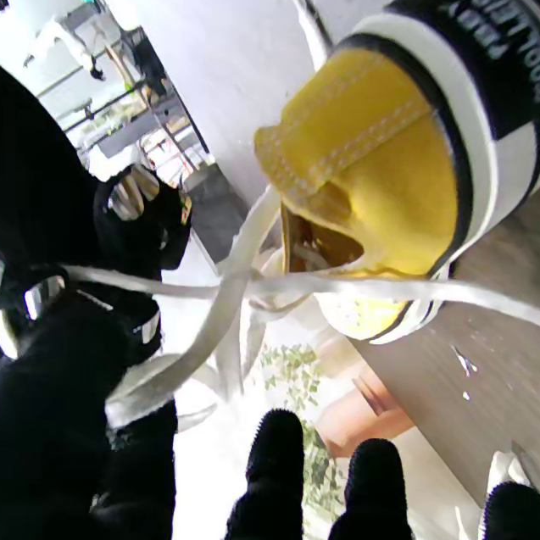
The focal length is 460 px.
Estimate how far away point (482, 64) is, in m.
0.091
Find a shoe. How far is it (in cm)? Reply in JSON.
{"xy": [423, 136], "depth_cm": 9.4}
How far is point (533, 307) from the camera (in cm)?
15.2
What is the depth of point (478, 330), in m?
0.224
